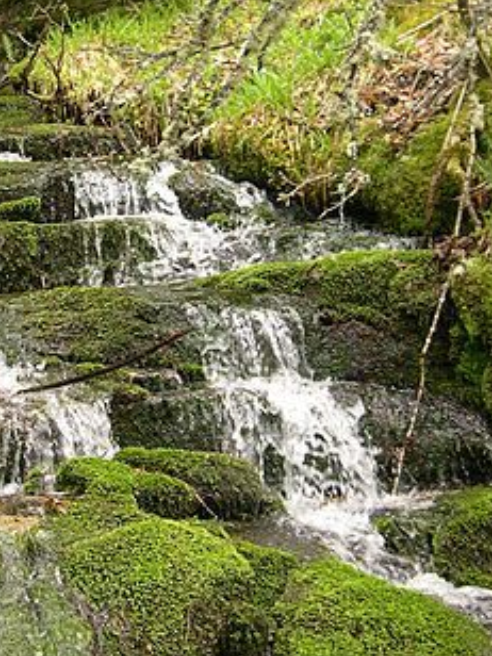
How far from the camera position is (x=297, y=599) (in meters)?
4.78

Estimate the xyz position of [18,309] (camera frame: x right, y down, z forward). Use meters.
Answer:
(-1.53, -0.12, 7.66)

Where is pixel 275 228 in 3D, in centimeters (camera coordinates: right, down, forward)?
(23, -78, 905)

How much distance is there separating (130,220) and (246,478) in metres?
3.65

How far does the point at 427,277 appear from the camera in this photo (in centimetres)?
747

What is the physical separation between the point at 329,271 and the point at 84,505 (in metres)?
3.12

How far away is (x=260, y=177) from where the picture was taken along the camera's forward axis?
975 cm

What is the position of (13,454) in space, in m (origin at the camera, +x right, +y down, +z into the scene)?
(-1.21, 0.66, 5.94)

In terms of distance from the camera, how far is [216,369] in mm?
7105

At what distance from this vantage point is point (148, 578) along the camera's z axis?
4579mm

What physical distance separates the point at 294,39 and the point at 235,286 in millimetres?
3189

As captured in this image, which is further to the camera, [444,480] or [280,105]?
[280,105]

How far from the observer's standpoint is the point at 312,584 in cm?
487

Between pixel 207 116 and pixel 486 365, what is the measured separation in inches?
148

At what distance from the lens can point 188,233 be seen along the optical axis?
29.5 ft

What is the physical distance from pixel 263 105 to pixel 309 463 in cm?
420

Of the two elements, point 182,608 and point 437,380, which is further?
point 437,380

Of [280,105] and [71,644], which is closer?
[71,644]

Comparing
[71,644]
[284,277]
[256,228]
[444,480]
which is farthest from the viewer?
[256,228]

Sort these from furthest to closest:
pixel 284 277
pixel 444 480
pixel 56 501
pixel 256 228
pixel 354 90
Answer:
pixel 256 228
pixel 284 277
pixel 444 480
pixel 56 501
pixel 354 90

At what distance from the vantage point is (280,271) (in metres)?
7.79

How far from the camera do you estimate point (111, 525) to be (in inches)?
194

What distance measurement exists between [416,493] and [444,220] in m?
2.41
